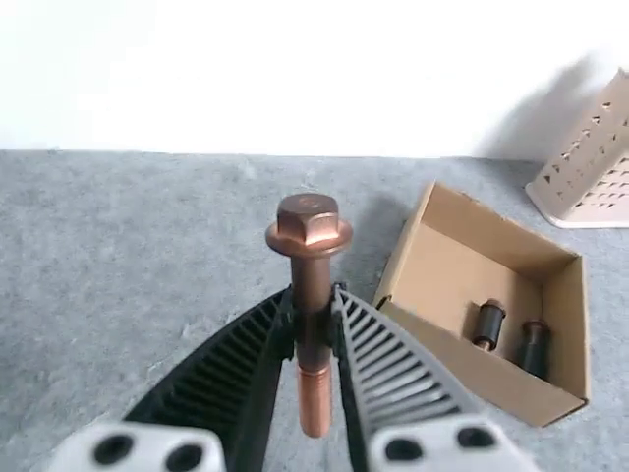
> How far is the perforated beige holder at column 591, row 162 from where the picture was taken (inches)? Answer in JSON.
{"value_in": 17.5}
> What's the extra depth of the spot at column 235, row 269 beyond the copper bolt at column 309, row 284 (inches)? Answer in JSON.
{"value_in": 9.0}
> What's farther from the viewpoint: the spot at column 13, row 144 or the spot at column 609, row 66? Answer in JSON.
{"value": "spot at column 609, row 66"}
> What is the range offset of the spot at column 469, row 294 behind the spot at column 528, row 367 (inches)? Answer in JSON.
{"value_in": 2.1}
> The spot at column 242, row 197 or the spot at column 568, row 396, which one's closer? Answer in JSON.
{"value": "spot at column 568, row 396"}
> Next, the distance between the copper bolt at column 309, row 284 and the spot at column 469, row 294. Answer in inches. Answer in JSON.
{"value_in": 12.4}
